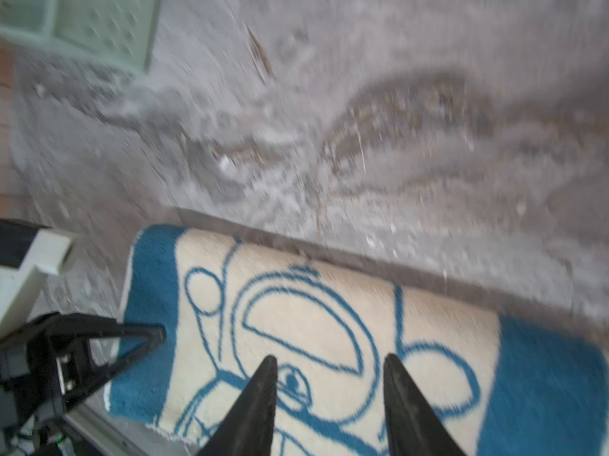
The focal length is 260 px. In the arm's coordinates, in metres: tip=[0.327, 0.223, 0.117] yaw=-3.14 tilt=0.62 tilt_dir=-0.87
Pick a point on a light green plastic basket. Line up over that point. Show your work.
Light green plastic basket: pixel (99, 30)
Where the gripper would land: (383, 298)
Error right in the picture ~ -0.252 m
Error up in the picture ~ 0.217 m
Picture right, in the arm's axes = (cos(yaw), sin(yaw)) = (cos(-3.14), sin(-3.14)) = (-1.000, -0.002)
Picture up, in the arm's axes = (-sin(yaw), cos(yaw)) = (0.002, -1.000)
Move = error right * picture right + error up * picture up = -0.252 * (-1.000, -0.002) + 0.217 * (0.002, -1.000) = (0.252, -0.216) m
Target = tip + move = (0.327, 0.223) + (0.252, -0.216) = (0.579, 0.007) m
Length of the move = sqrt(0.252**2 + (-0.216)**2) = 0.332 m
Lined up before the move (within 0.02 m)? 0.332 >= 0.02, so no
